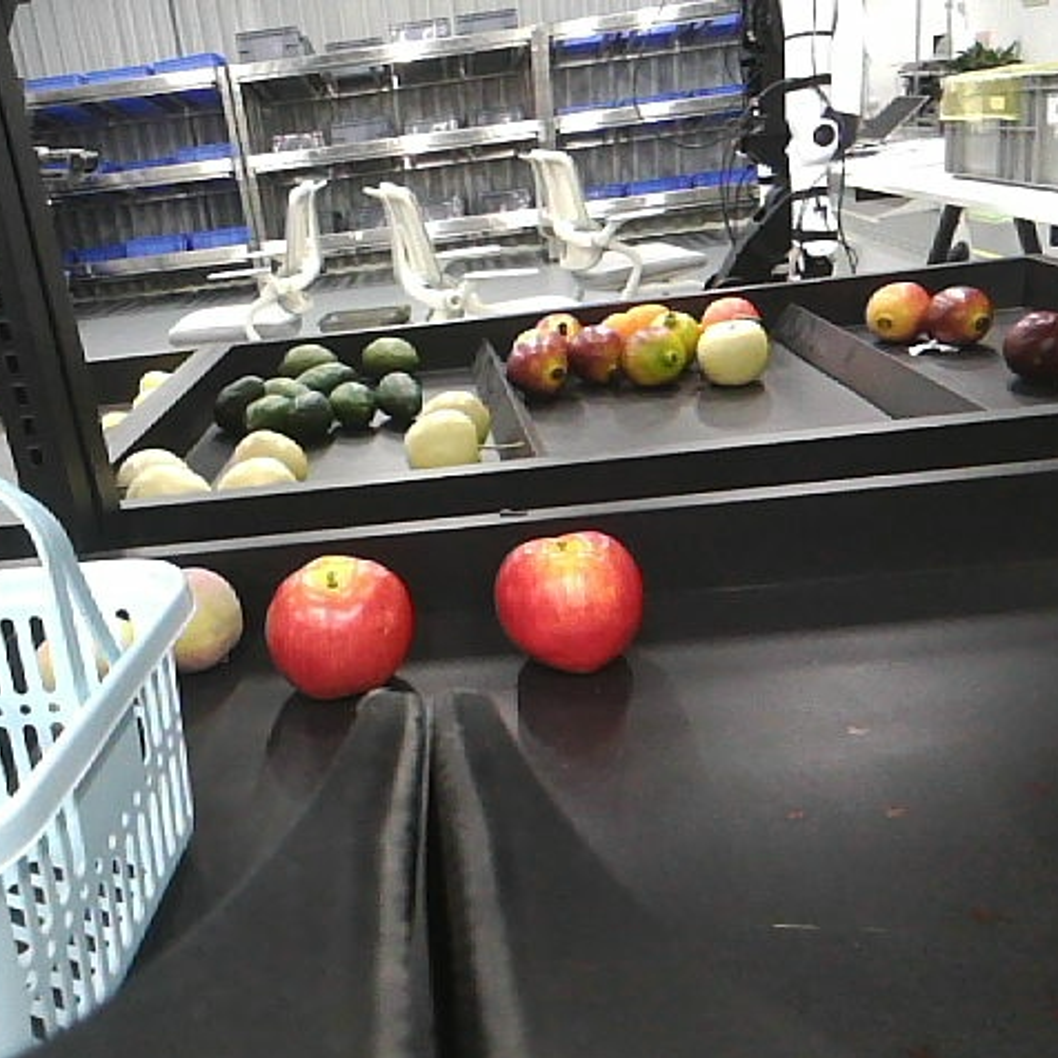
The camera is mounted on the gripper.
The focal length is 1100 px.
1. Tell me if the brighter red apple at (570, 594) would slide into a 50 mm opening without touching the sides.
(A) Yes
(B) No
B
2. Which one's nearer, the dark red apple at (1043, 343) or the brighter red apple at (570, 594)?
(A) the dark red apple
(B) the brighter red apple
B
